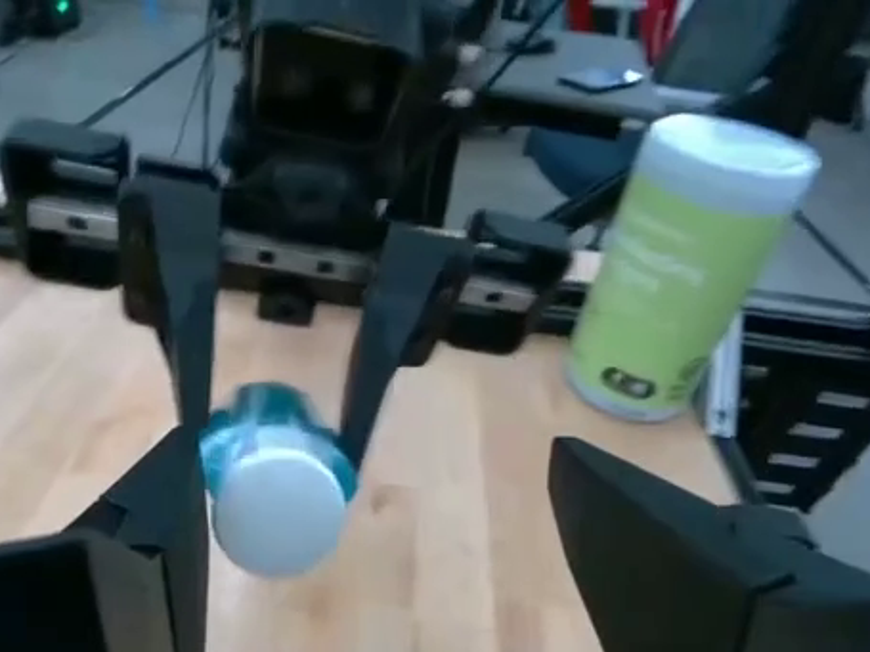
<question>from the fingertips, is the disinfecting wipes canister at <721, 174> under 0.7 m away</question>
<answer>yes</answer>
